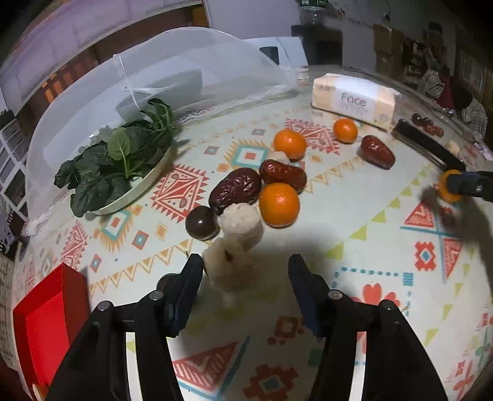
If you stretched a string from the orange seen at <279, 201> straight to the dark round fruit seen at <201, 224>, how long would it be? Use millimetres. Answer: approximately 64 mm
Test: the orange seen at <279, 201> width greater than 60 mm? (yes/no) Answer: no
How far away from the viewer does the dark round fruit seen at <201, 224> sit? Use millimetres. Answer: approximately 147 mm
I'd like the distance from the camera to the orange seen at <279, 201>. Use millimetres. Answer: approximately 135 mm
